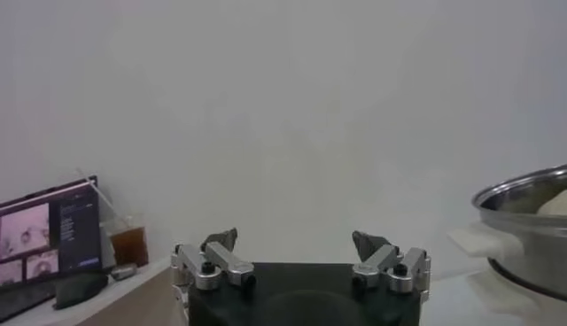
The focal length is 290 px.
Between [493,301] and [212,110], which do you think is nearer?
[493,301]

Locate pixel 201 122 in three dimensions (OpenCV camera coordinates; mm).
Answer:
(-222, -110, 773)

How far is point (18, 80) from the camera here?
2.908 ft

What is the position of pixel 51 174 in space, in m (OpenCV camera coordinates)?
(-0.700, 0.032, 0.866)

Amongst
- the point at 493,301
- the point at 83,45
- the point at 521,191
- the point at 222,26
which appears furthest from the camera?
the point at 83,45

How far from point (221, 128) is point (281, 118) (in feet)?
0.526

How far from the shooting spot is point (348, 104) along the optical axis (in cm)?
69.8

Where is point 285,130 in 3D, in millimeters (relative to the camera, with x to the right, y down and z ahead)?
(2, -84, 729)

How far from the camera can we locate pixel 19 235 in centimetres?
83.2

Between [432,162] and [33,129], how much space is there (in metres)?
1.129

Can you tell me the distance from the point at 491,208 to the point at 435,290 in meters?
0.300

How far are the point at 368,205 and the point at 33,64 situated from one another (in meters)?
1.058

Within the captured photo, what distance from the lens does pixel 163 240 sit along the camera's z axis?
2.611 ft

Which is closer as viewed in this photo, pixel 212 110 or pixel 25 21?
pixel 212 110

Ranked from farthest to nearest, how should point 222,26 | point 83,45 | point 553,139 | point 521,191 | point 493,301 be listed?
point 83,45
point 222,26
point 553,139
point 521,191
point 493,301

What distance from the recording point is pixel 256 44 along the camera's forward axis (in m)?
0.744

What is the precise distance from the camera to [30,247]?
32.11 inches

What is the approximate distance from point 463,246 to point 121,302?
0.880 meters

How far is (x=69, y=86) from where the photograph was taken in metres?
0.853

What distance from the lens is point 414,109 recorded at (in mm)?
669

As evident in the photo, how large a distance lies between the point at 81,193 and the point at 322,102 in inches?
28.03

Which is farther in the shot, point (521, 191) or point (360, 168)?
point (360, 168)

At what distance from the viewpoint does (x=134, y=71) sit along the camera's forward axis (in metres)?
0.813
